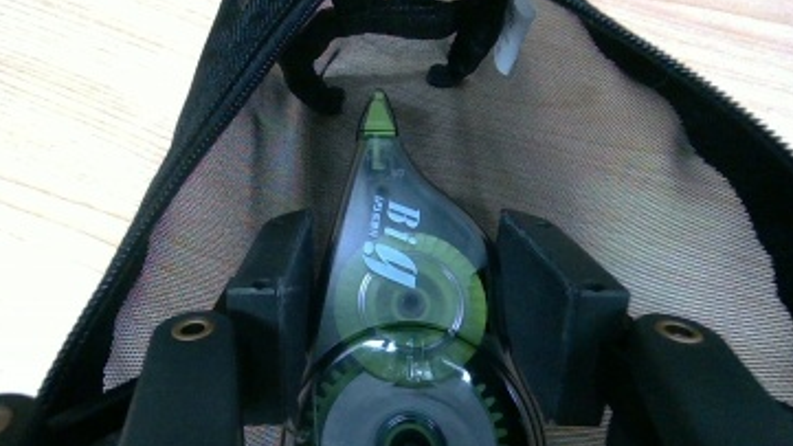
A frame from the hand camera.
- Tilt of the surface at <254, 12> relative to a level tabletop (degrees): 30
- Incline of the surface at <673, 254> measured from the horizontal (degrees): 0
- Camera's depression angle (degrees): 71
